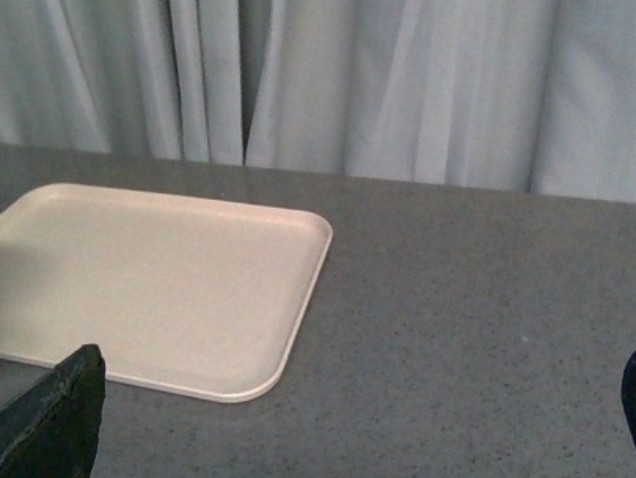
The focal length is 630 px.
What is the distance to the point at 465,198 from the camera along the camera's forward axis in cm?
63.9

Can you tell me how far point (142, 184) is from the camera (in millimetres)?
662

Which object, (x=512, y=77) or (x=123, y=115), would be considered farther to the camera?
(x=123, y=115)

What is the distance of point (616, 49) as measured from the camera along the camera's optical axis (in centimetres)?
51.8

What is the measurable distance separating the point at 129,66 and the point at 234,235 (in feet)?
0.776

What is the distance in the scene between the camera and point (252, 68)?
63.4cm

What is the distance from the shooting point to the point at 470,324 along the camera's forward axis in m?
0.473

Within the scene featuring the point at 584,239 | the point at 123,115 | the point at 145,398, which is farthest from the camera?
the point at 123,115

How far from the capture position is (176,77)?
2.164 ft

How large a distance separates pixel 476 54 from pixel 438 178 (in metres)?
0.137

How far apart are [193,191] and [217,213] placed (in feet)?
0.199

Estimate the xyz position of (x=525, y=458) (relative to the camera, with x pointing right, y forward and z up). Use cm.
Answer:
(12.4, 37.5, -13.1)

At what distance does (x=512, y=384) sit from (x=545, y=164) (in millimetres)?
270

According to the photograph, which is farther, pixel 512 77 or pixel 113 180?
pixel 113 180

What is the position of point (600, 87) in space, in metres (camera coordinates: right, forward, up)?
(0.247, 0.543, 0.133)

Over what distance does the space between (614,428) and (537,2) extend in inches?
14.07

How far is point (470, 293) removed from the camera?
0.507 metres

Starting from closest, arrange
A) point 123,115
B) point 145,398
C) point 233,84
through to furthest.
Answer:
point 145,398 → point 233,84 → point 123,115

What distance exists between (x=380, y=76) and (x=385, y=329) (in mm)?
251

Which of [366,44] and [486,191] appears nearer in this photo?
[366,44]

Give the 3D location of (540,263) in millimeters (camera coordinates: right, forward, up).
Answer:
(192, 540, -21)

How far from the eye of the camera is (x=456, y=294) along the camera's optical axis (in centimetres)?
50.5

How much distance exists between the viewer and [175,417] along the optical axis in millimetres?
401
